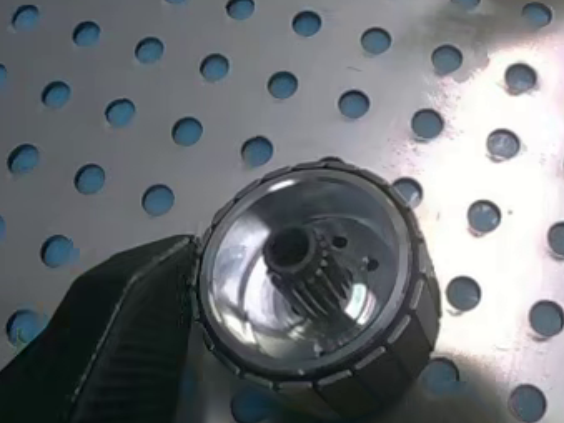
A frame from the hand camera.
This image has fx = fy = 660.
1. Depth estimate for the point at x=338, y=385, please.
94 millimeters
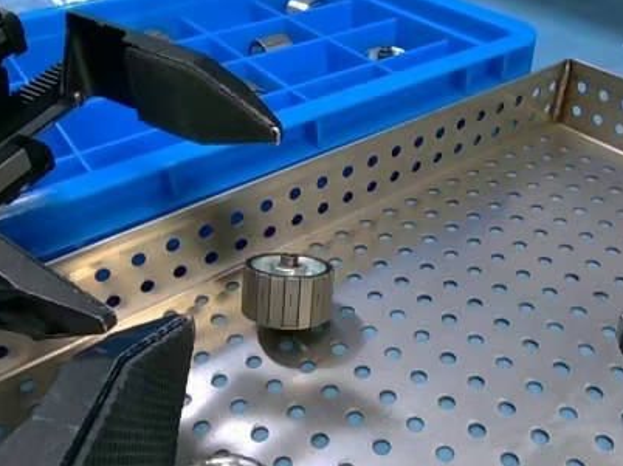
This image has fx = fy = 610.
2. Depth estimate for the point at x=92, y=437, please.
65 millimeters
